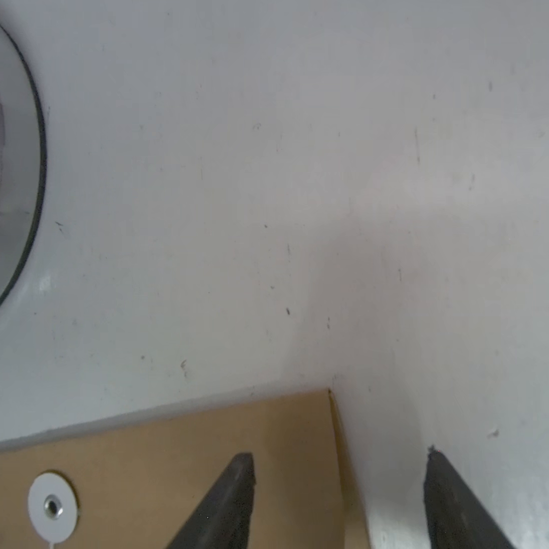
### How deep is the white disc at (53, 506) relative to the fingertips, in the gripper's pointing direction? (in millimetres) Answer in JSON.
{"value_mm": 23}

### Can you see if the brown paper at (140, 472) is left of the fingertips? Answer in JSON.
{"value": true}

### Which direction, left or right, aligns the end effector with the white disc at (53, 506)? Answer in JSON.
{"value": "left"}

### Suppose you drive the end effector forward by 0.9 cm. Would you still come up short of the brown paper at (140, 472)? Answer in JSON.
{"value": true}

